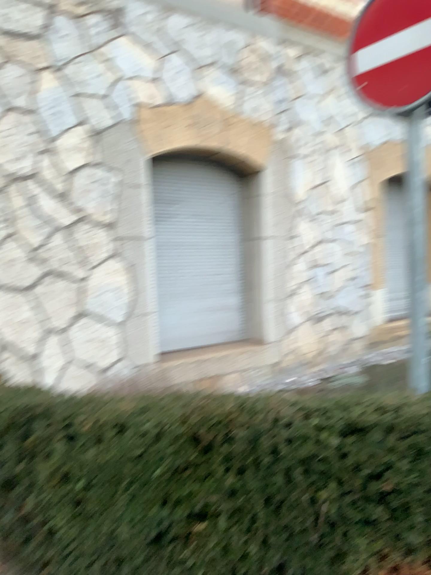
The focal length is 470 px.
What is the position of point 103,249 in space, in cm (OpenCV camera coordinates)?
(-93, -27, 395)

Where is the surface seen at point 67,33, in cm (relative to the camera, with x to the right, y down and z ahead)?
(-116, -196, 375)

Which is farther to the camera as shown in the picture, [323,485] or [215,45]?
[215,45]

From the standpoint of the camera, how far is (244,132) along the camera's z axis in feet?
16.1

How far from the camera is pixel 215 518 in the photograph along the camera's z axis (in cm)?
158

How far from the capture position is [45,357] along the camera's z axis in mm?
3654

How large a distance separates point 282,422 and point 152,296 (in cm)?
304

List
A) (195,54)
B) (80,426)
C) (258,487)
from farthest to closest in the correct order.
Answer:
(195,54) > (80,426) > (258,487)

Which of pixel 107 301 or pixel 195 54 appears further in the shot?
pixel 195 54

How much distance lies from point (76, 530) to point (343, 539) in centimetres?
94

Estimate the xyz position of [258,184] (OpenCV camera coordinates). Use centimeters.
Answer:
(46, -102, 500)

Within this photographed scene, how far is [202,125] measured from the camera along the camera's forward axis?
4582 mm

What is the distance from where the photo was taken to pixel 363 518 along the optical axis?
1.68 metres

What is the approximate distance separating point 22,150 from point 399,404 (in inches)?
122

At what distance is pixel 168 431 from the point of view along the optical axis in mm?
1711

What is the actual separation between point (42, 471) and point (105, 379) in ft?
7.18

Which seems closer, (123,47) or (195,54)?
(123,47)

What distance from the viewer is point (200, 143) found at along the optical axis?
4551 millimetres

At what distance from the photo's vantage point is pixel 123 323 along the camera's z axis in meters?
4.18

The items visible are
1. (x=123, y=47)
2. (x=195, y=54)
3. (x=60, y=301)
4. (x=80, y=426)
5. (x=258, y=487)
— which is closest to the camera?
(x=258, y=487)

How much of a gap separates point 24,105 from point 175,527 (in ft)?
10.4

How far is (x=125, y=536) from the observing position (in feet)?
5.35

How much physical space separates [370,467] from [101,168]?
315 centimetres
